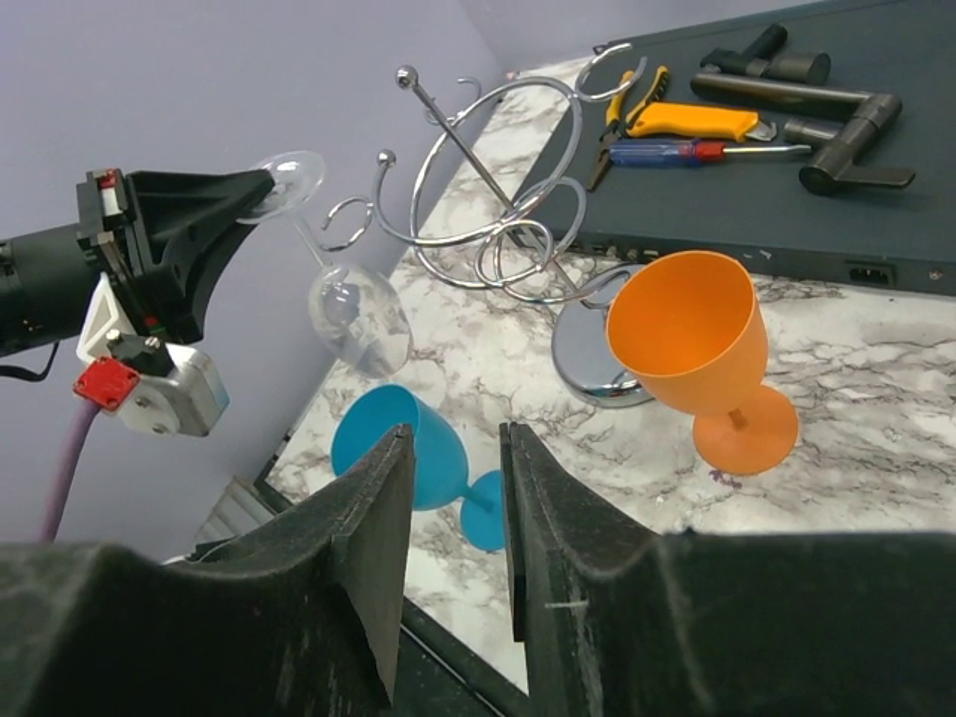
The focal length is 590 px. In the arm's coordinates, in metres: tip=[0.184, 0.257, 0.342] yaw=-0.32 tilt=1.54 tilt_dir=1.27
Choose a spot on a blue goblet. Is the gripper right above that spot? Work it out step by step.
Blue goblet: at (439, 462)
Where the gripper would land: (757, 660)
Offset right in the image ~ -0.151 m
Offset up in the image ~ 0.126 m
Image right, in the arm's axes = (cos(yaw), sin(yaw)) = (cos(-0.32), sin(-0.32)) = (0.949, -0.315)
Image up, in the arm's axes = (-sin(yaw), cos(yaw)) = (0.315, 0.949)
Move = offset right * image right + offset up * image up = -0.151 * (0.949, -0.315) + 0.126 * (0.315, 0.949) = (-0.104, 0.167) m
Target = tip + move = (0.184, 0.257) + (-0.104, 0.167) = (0.080, 0.424) m
Length of the move = sqrt((-0.104)**2 + 0.167**2) = 0.197 m
Lined up (within 0.02 m)? 0.197 >= 0.02, so no
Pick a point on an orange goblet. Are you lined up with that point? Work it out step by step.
Orange goblet: at (684, 332)
Where the gripper would land: (757, 660)
Offset right in the image ~ 0.030 m (as if seen from straight overhead; perspective puts the point's pixel left of the landing spot)
Offset up in the image ~ 0.175 m
Image right, in the arm's axes = (cos(yaw), sin(yaw)) = (cos(-0.32), sin(-0.32)) = (0.949, -0.315)
Image up, in the arm's axes = (-sin(yaw), cos(yaw)) = (0.315, 0.949)
Move = offset right * image right + offset up * image up = 0.030 * (0.949, -0.315) + 0.175 * (0.315, 0.949) = (0.084, 0.157) m
Target = tip + move = (0.184, 0.257) + (0.084, 0.157) = (0.268, 0.414) m
Length of the move = sqrt(0.084**2 + 0.157**2) = 0.178 m
Lined up (within 0.02 m)? 0.178 >= 0.02, so no
